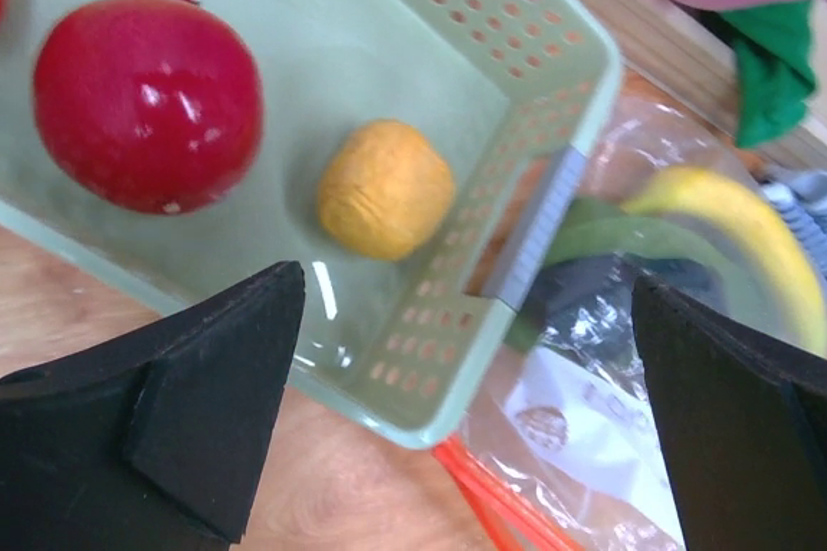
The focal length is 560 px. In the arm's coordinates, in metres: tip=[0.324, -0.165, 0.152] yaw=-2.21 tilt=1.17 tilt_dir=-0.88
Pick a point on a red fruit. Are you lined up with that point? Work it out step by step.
Red fruit: pixel (150, 104)
Spot straight below the gripper: (321, 304)
Gap right in the picture ≈ -0.081 m
Gap up in the picture ≈ 0.051 m
Picture right, in the arm's axes = (cos(yaw), sin(yaw)) = (cos(-2.21), sin(-2.21)) = (-0.597, -0.803)
Picture up, in the arm's axes = (-sin(yaw), cos(yaw)) = (0.803, -0.597)
Move = gap right × picture right + gap up × picture up = -0.081 × (-0.597, -0.803) + 0.051 × (0.803, -0.597) = (0.089, 0.035) m
Goal = tip + move = (0.324, -0.165) + (0.089, 0.035) = (0.413, -0.130) m
Length of the move = √(0.089² + 0.035²) = 0.096 m
Lined up (within 0.02 m)? 0.096 ≥ 0.02, so no
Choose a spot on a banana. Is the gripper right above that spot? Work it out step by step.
Banana: pixel (681, 190)
Spot straight below the gripper: (321, 304)
Gap right in the picture ≈ 0.200 m
Gap up in the picture ≈ 0.078 m
Picture right, in the arm's axes = (cos(yaw), sin(yaw)) = (cos(-2.21), sin(-2.21)) = (-0.597, -0.803)
Picture up, in the arm's axes = (-sin(yaw), cos(yaw)) = (0.803, -0.597)
Move = gap right × picture right + gap up × picture up = 0.200 × (-0.597, -0.803) + 0.078 × (0.803, -0.597) = (-0.057, -0.207) m
Goal = tip + move = (0.324, -0.165) + (-0.057, -0.207) = (0.267, -0.372) m
Length of the move = √((-0.057)² + (-0.207)²) = 0.215 m
Lined up (within 0.02 m)? 0.215 ≥ 0.02, so no
